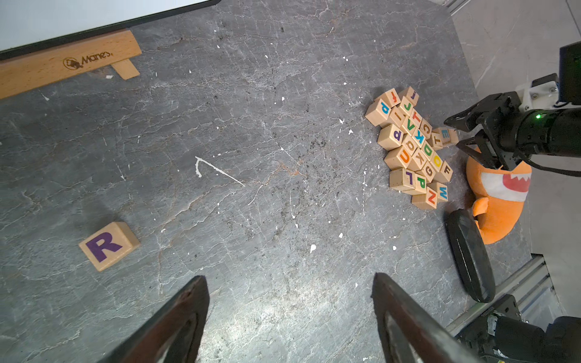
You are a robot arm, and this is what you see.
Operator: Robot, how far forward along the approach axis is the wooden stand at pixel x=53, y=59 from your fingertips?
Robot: Approximately 0.129 m
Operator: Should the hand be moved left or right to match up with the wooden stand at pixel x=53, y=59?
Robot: Left
